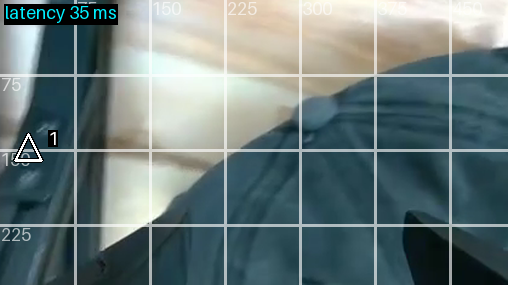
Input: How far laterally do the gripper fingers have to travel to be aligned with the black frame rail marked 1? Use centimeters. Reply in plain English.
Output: It comes to 10.3 centimetres left.
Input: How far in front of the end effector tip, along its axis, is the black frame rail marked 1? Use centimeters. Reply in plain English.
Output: Still 4.4 centimetres.
